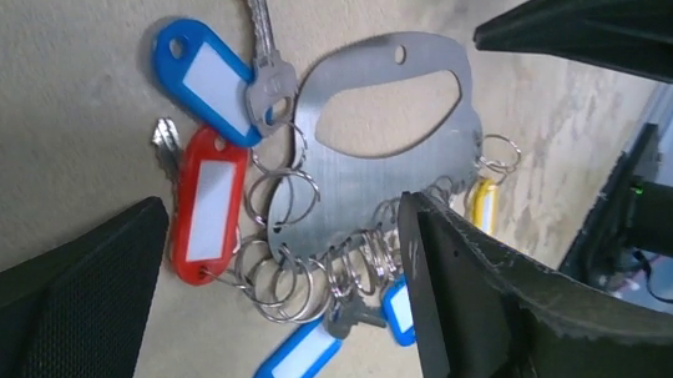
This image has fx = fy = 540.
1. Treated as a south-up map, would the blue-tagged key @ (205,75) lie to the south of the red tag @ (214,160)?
yes
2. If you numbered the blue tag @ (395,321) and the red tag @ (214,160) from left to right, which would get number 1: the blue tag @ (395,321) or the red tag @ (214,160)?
the red tag
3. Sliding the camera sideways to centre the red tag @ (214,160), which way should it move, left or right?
left
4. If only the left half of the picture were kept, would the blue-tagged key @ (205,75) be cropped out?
no
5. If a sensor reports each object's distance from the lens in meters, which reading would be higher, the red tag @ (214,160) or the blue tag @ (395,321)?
the blue tag
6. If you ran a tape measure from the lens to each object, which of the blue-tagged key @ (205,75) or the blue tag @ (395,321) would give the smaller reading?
the blue-tagged key
